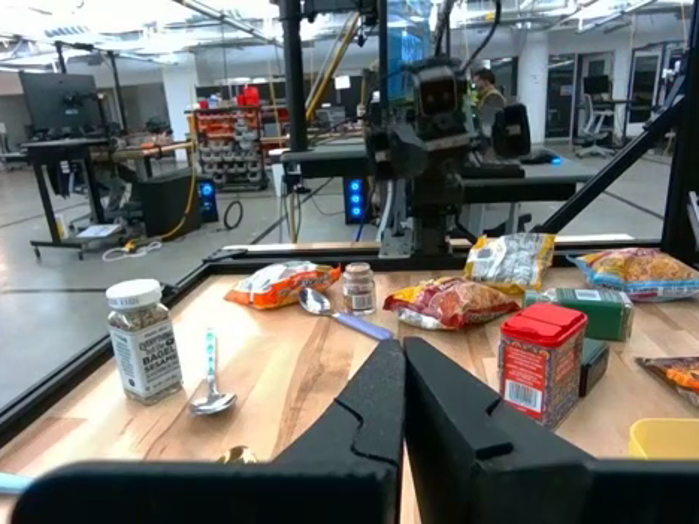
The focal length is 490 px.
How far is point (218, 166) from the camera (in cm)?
506.7
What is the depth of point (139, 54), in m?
4.792
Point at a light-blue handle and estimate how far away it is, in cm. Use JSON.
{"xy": [345, 321], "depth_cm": 58.5}
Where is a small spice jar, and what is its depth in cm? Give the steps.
Location: (139, 321)
Edge pixels: (128, 280), (158, 399)
Size in pixels = √((158 − 128)² + (399 − 280)²) = 123 px
Physical size ≈ 11.4 cm
Distance from the camera = focal length × physical size ÷ size in pixels = 490 × 11.4 ÷ 123 = 45.4 cm
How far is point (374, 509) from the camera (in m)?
0.036
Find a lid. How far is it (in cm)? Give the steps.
Location: (133, 293)
Edge pixels: (106, 294), (160, 294)
Size in pixels = 160 − 106 = 54 px
Physical size ≈ 4.5 cm
Distance from the camera = focal length × physical size ÷ size in pixels = 490 × 4.5 ÷ 54 = 40.8 cm
